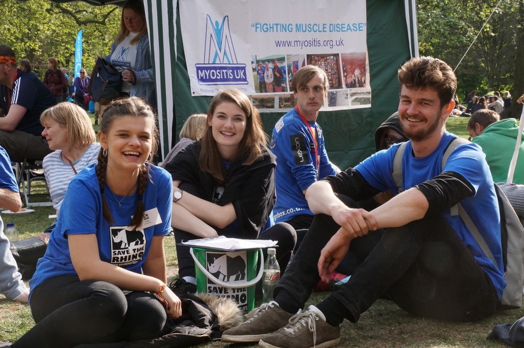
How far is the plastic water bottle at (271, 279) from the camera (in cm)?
350.6
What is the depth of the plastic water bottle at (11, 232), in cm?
527.7
